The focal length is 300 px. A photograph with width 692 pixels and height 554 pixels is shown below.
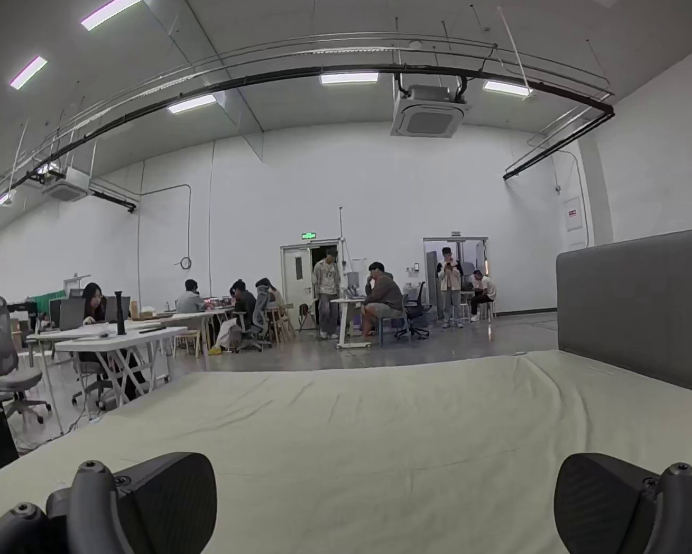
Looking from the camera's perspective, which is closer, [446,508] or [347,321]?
[446,508]

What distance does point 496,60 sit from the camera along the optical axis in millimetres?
3298

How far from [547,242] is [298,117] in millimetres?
7341

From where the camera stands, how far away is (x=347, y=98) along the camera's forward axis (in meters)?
6.346

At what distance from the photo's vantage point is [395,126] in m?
4.178

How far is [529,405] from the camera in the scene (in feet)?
2.299

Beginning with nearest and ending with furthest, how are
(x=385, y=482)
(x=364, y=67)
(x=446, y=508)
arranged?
(x=446, y=508) → (x=385, y=482) → (x=364, y=67)

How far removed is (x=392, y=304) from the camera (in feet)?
14.297

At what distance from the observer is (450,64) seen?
460.4 centimetres

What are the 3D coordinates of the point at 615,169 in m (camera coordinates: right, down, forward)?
(6.562, -2.967, 5.196)

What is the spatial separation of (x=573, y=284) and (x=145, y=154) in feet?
33.023

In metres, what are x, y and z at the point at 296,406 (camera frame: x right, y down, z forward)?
(-0.171, 0.420, 0.922)

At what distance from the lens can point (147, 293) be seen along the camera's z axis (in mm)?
7344

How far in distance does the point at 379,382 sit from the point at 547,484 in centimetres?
79.4

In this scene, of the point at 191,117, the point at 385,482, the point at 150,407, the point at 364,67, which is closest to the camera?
the point at 385,482

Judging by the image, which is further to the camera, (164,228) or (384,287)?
(164,228)

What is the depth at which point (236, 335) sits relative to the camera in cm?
468.2

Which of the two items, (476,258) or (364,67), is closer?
(364,67)

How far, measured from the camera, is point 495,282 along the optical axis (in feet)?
23.117

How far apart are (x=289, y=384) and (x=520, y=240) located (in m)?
7.697

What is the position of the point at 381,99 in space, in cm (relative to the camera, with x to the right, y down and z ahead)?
(73.9, -424.7, 641.3)

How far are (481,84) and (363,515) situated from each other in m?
7.514

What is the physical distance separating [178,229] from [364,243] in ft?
16.514
